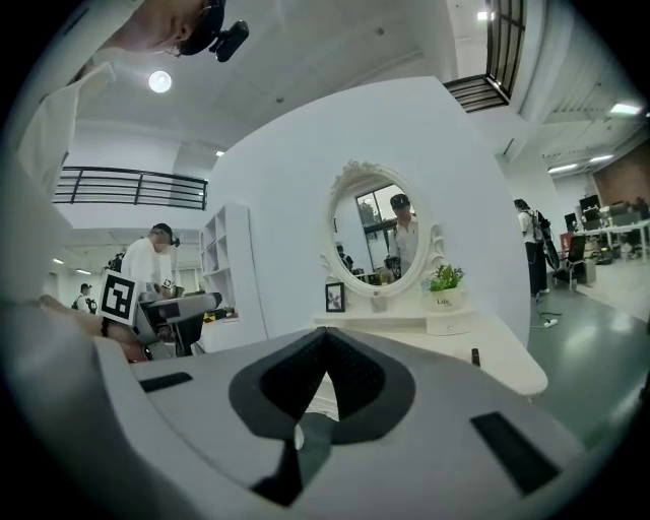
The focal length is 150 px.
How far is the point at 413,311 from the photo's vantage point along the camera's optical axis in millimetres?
560

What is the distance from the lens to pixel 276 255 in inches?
49.46

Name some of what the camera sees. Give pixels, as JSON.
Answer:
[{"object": "tube", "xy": [474, 356]}]

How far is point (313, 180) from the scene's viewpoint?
38.97 inches

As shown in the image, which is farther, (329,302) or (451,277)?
(329,302)

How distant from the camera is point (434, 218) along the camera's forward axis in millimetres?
574

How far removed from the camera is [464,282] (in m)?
0.51

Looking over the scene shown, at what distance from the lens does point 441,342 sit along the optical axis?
42.1 centimetres

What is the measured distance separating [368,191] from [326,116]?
0.75 metres

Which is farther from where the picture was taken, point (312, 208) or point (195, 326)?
point (312, 208)

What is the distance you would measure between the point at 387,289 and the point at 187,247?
13.845 feet

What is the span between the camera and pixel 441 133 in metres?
0.53

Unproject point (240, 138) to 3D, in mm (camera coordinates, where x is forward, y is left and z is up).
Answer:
(3455, 2518, 3398)

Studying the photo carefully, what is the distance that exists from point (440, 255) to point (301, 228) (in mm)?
856

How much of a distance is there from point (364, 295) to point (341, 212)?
474 mm

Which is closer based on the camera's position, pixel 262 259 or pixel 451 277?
pixel 451 277

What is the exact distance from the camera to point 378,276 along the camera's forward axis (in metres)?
0.75

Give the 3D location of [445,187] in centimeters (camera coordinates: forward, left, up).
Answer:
(54.7, -52.4, 30.3)
